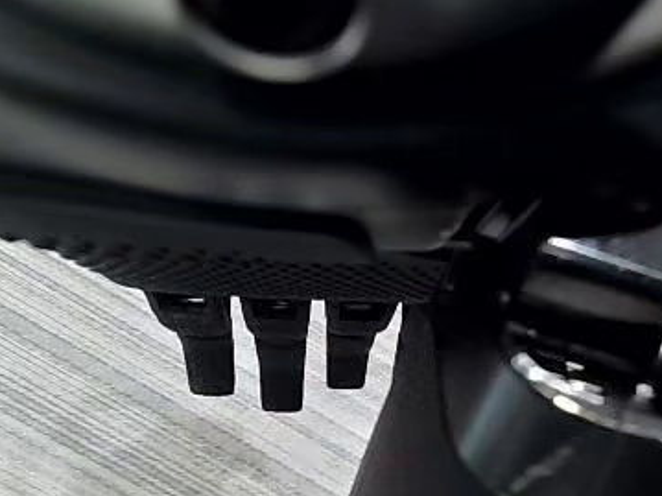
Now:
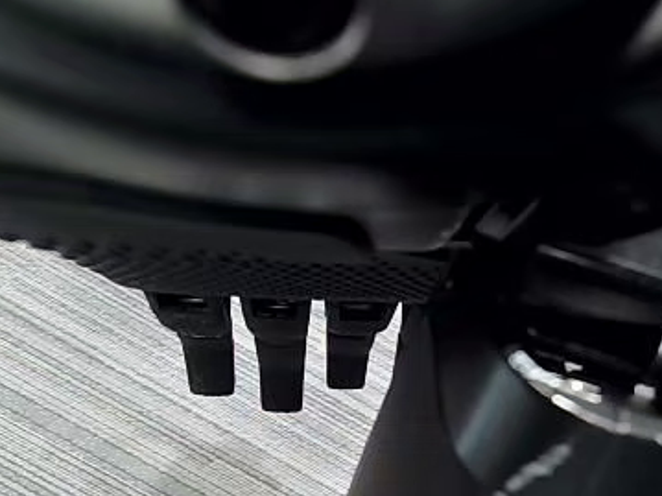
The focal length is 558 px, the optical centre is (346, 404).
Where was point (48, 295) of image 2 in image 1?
hidden
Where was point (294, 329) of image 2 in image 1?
on the gripper
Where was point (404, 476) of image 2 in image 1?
on the gripper
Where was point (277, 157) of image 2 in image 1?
on the gripper
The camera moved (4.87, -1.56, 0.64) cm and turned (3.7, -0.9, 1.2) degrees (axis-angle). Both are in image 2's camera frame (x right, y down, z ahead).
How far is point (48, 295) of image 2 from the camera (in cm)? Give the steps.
In image 1: hidden, so can't triangulate
Depth by eye ≈ 61.6 cm
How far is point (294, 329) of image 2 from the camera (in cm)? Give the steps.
In image 1: it moves with the camera, so can't triangulate
Depth by eye ≈ 14.9 cm
